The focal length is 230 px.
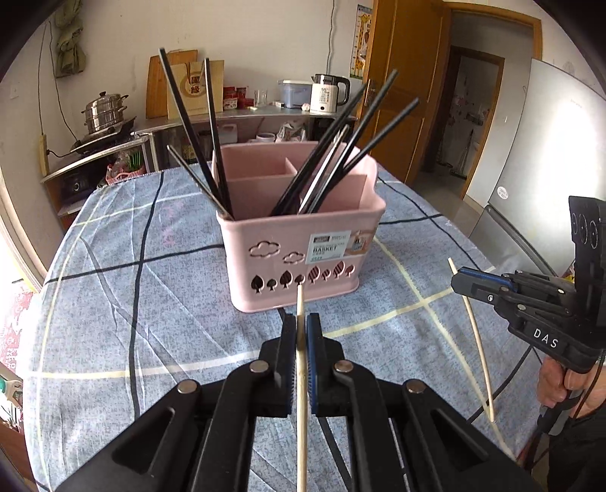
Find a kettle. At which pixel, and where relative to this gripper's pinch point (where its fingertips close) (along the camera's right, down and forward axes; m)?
(327, 92), offset (0.148, -0.905, 0.847)

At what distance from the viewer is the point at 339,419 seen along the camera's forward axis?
0.160 metres

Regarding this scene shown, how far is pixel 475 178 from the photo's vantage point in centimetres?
208.8

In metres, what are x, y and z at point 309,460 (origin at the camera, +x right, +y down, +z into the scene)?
(0.008, 0.157, 0.132)

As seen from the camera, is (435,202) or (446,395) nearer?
(446,395)

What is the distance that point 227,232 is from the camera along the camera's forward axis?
0.166 m

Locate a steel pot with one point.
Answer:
(104, 111)

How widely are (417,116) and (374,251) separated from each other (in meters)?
1.617

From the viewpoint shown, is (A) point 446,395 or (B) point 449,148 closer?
(A) point 446,395

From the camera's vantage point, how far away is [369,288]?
0.268 meters

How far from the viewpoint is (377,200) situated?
20.8 centimetres

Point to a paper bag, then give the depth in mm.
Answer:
(197, 87), 876 mm

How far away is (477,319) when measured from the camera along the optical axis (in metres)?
0.238

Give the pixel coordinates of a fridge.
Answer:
[549,159]

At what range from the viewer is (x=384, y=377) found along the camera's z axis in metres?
0.190

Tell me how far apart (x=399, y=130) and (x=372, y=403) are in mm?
1714

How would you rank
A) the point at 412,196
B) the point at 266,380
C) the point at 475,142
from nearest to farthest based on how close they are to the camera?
the point at 266,380 < the point at 412,196 < the point at 475,142

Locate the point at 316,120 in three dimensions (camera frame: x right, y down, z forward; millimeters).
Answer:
(122, -980, 1416)

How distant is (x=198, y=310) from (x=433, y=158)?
3.503 m

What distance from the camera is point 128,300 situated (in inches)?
8.47

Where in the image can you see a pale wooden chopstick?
[302,397]

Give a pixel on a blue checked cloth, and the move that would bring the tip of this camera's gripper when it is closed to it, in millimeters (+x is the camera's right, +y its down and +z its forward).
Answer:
[151, 302], offset (-165, 13, 89)

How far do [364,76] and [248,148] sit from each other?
127.5 cm
